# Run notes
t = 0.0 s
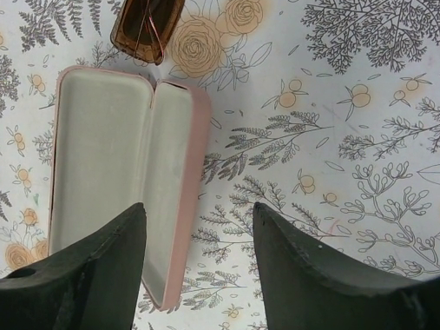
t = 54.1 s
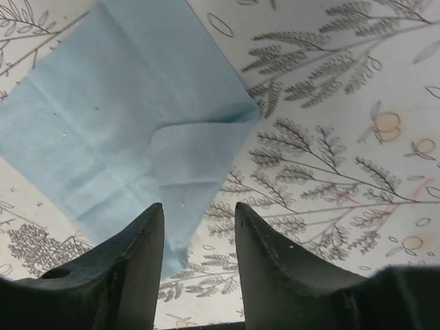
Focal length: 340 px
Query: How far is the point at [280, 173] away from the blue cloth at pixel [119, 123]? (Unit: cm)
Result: Roughly 8.3 cm in a straight line.
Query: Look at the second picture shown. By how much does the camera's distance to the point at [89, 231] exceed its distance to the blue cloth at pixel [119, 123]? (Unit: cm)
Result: It's 4.2 cm farther away.
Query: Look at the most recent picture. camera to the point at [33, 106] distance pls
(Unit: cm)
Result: I'd say 17.0 cm.
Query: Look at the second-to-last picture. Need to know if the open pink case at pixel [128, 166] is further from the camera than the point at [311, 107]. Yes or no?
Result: yes
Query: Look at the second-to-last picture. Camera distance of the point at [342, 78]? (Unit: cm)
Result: Estimated at 22.9 cm.
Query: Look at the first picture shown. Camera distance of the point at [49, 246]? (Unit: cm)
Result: 27.1 cm, roughly.
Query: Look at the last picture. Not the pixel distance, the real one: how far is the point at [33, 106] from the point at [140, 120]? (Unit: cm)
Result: About 5.8 cm apart.
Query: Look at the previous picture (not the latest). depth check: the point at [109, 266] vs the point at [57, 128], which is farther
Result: The point at [57, 128] is further.
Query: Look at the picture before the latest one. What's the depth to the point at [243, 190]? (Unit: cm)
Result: Roughly 26.4 cm from the viewpoint.
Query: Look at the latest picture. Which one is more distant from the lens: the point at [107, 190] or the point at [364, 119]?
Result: The point at [107, 190] sits farther back.
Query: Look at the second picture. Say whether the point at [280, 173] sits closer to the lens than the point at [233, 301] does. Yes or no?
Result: yes
